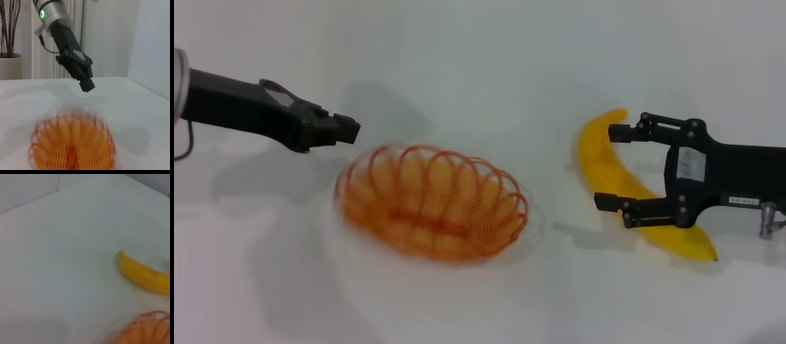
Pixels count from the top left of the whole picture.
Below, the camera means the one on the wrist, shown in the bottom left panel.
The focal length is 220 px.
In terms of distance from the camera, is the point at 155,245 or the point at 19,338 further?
the point at 155,245

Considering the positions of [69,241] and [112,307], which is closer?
[112,307]

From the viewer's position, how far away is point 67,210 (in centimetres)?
56.3

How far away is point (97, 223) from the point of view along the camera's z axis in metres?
0.557

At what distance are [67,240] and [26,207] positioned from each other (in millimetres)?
141

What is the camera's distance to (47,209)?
539mm

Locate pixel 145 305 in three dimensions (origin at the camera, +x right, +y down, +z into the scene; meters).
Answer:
(0.109, 0.084, 0.397)

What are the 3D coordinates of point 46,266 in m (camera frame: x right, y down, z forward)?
(-0.072, 0.013, 0.396)

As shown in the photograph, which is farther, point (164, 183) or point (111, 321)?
point (164, 183)

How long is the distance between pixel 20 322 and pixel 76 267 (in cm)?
15.5

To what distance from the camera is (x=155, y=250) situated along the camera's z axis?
538mm

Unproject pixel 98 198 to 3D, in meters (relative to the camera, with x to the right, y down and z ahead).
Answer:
(0.043, -0.187, 0.667)

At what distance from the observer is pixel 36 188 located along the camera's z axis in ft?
1.739

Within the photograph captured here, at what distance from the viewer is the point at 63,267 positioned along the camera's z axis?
0.406 m

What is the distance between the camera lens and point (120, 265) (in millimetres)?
445

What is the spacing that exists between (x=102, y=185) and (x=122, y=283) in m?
0.444

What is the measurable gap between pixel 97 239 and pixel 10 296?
0.250 metres

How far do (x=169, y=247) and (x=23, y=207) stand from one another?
38.0 cm

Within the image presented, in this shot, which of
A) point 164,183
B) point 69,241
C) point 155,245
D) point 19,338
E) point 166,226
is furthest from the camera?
point 164,183

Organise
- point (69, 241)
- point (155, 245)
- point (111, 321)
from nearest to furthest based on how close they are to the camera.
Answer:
1. point (111, 321)
2. point (69, 241)
3. point (155, 245)

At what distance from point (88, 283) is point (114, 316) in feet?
0.250

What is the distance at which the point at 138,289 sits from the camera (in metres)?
0.422

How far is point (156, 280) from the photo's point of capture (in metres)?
0.410
